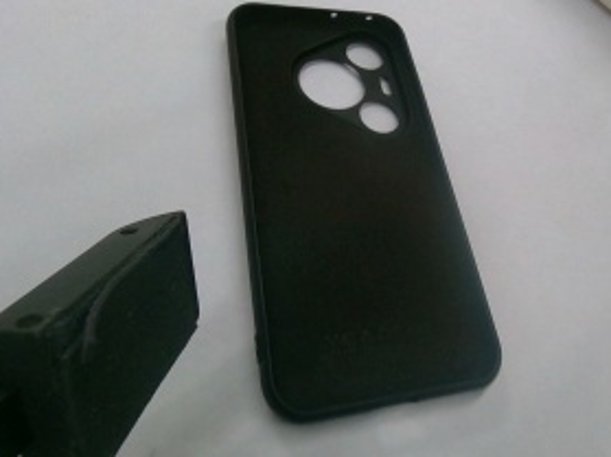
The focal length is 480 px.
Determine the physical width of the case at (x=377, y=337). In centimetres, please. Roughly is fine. Approximately 8 centimetres
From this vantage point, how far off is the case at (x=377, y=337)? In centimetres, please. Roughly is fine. Approximately 16 centimetres
